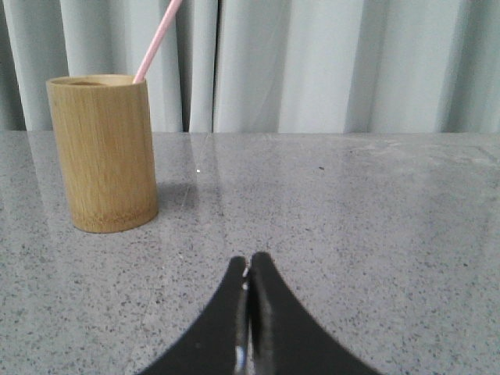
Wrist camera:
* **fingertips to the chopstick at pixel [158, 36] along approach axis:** 10.0 in
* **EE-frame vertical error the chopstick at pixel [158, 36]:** 2.7 in up
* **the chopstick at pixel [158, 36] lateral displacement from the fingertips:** 3.2 in to the left
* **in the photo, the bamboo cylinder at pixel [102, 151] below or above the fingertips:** above
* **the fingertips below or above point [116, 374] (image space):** above
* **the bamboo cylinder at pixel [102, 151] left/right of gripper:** left
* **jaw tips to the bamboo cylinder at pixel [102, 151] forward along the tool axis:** 7.9 in
